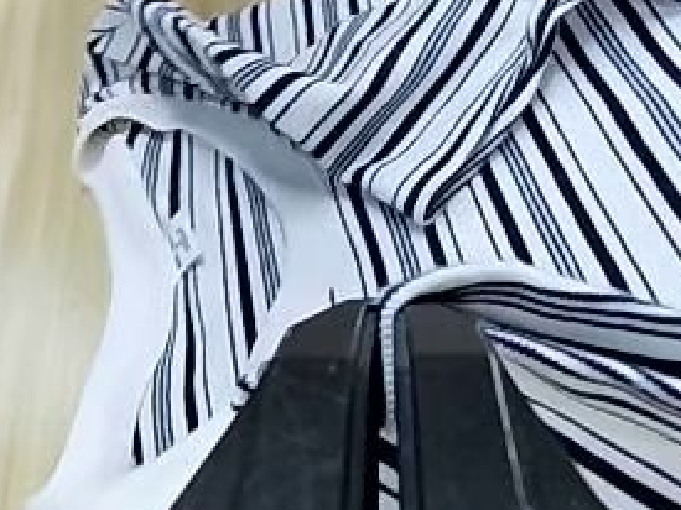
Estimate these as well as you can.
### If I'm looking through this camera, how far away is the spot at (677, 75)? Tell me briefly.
Measured from the camera, the spot at (677, 75) is 186 millimetres away.

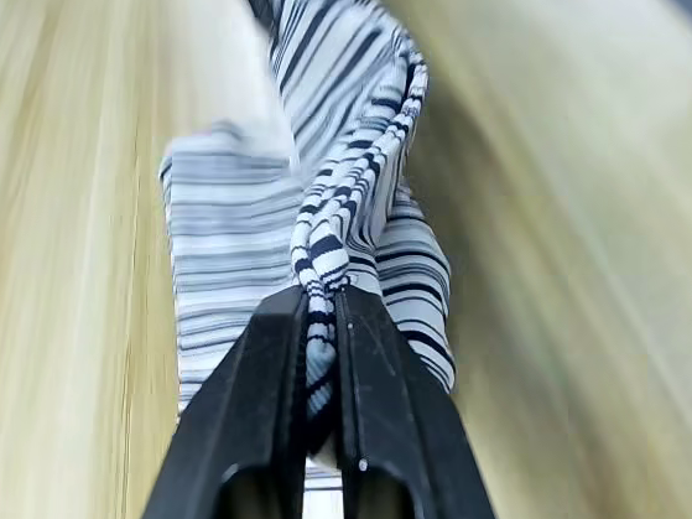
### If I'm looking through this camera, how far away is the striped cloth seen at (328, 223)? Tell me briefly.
Measured from the camera, the striped cloth seen at (328, 223) is 103 millimetres away.

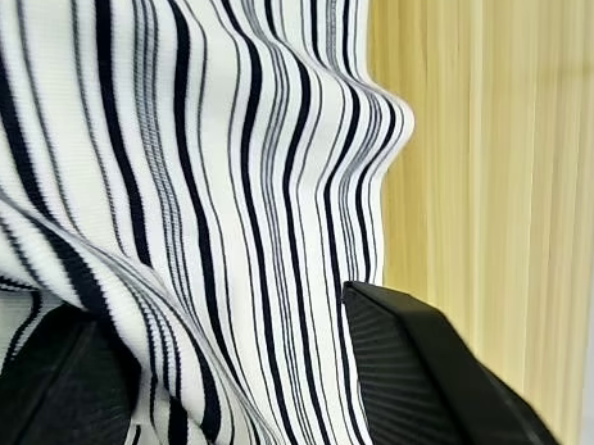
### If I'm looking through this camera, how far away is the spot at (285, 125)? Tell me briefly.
Measured from the camera, the spot at (285, 125) is 131 millimetres away.

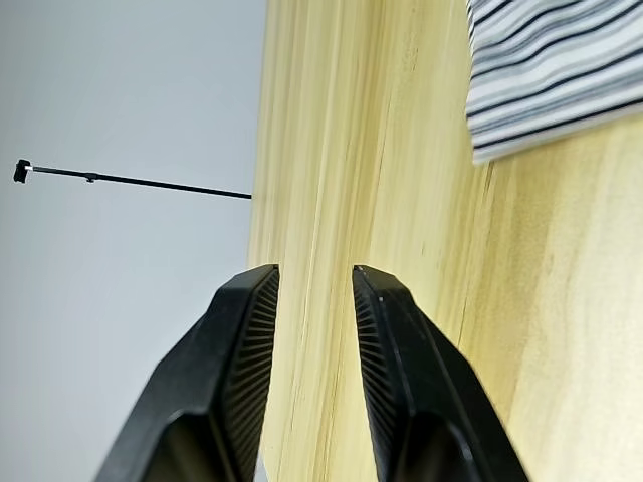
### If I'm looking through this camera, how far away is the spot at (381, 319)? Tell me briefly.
Measured from the camera, the spot at (381, 319) is 66 millimetres away.

